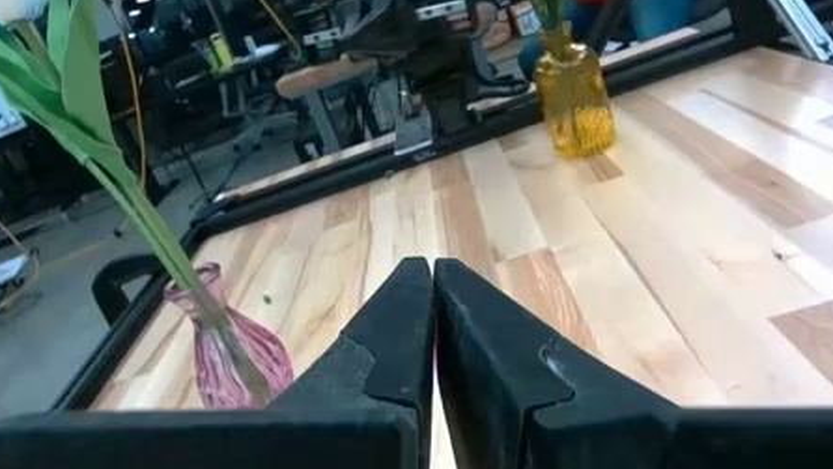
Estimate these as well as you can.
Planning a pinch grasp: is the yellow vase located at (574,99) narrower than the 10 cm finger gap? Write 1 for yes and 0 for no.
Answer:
1
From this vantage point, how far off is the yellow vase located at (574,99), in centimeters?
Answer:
58 cm.
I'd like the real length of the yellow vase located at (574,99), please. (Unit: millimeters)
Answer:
Around 125 mm, longest side.
